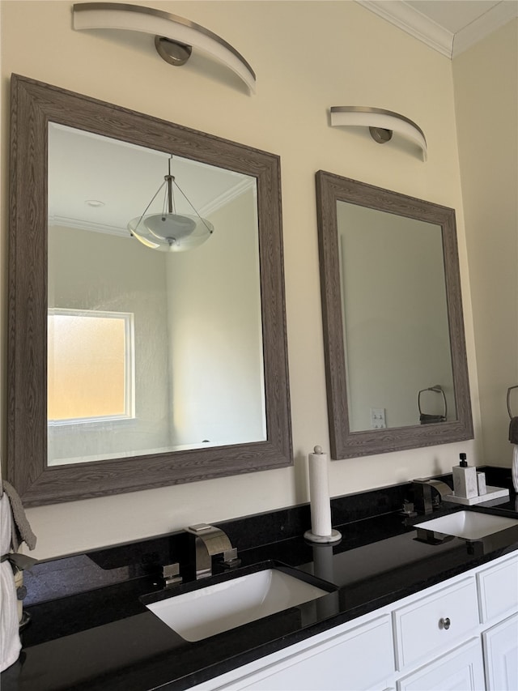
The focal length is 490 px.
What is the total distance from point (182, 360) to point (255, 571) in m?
0.59

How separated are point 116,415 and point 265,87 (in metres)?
1.21

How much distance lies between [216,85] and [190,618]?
1516 mm

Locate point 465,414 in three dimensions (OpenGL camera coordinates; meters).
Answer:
(0.87, -0.29, -2.07)

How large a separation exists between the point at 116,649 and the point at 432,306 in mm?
1682

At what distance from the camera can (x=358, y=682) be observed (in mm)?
1033

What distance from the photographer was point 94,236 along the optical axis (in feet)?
4.20

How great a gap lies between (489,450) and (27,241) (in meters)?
1.97

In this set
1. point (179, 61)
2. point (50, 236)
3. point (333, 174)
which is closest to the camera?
point (50, 236)

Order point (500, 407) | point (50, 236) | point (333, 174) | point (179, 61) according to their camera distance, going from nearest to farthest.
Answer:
point (50, 236) → point (179, 61) → point (333, 174) → point (500, 407)

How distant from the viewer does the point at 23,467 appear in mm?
1098

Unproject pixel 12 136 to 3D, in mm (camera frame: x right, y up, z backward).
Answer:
(-580, 491, -1162)

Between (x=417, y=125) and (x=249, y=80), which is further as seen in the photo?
(x=417, y=125)

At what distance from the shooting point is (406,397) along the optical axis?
1.89m

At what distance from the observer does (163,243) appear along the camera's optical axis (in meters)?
1.39

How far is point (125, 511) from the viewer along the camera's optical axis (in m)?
1.25

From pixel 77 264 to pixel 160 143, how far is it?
44cm

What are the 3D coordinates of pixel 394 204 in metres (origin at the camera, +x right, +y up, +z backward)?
(0.54, 0.56, -1.98)

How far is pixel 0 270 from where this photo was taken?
1130mm

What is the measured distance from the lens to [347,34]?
6.41 feet

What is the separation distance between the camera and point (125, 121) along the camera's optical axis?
1.34 m

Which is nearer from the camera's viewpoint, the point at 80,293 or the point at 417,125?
the point at 80,293
